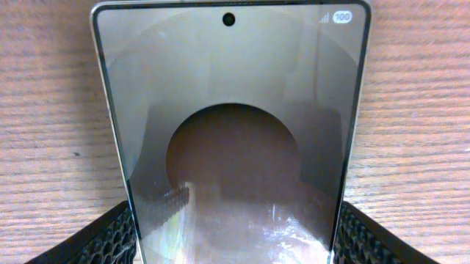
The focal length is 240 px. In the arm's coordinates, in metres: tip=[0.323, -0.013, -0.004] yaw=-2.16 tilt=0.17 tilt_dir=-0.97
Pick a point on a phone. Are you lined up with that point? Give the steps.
Phone: at (232, 74)
Going straight down, the gripper lands at: (234, 216)
Offset right in the image ≈ -0.001 m
Offset up in the image ≈ 0.056 m
Image right, in the arm's axes = (cos(yaw), sin(yaw)) = (cos(-2.16), sin(-2.16)) = (-0.556, -0.831)
Image up, in the arm's axes = (-sin(yaw), cos(yaw)) = (0.831, -0.556)
Move = offset right · image right + offset up · image up = -0.001 · (-0.556, -0.831) + 0.056 · (0.831, -0.556) = (0.047, -0.030) m
Target = tip + move = (0.323, -0.013) + (0.047, -0.030) = (0.370, -0.043) m
Distance to move = √(0.047² + (-0.030)²) = 0.056 m
Lined up (within 0.02 m)? 0.056 ≥ 0.02, so no
